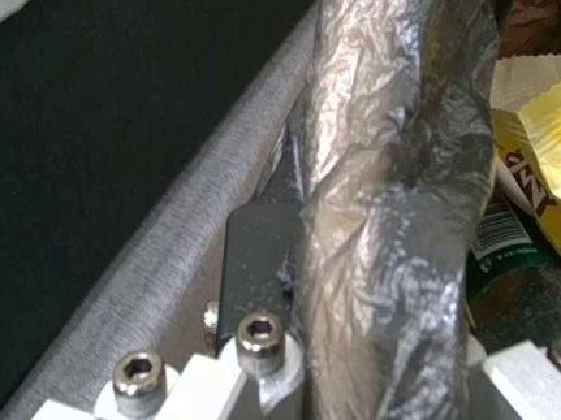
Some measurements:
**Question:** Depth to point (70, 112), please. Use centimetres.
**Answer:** 36.3 cm

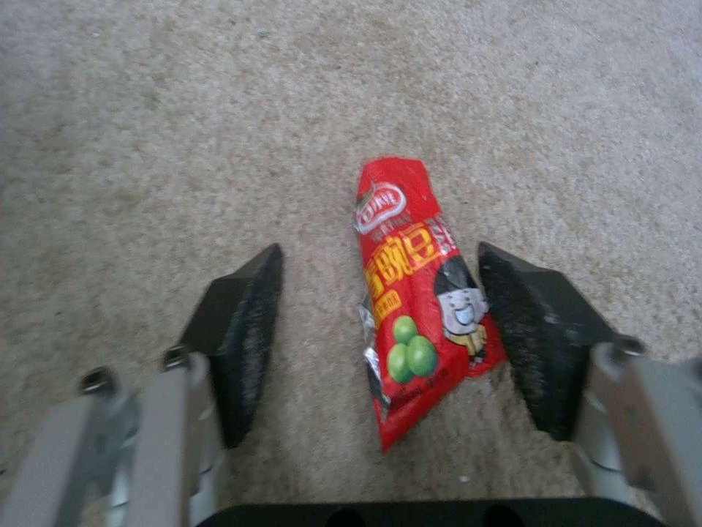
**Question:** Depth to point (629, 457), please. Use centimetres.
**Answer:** 7.3 cm

